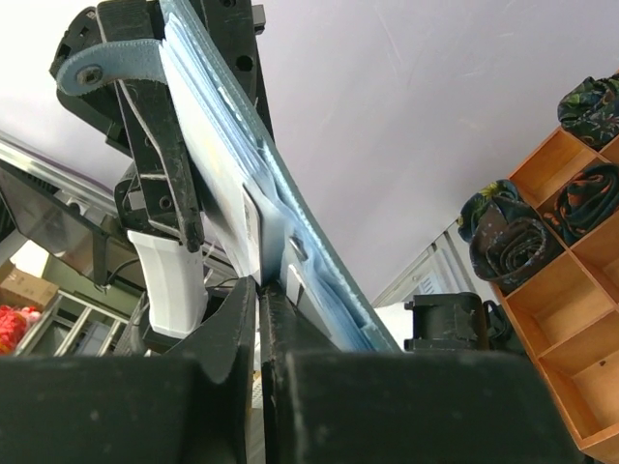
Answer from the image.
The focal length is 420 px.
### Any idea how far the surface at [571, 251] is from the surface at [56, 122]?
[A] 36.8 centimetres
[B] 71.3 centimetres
B

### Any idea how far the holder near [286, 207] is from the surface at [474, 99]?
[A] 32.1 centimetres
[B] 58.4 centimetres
B

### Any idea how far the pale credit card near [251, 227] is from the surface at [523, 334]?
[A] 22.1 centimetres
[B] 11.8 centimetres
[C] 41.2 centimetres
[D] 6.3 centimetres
C

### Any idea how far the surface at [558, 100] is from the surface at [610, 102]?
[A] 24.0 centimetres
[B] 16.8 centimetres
B

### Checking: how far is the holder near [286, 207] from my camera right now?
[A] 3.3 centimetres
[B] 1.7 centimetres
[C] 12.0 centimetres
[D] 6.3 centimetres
C

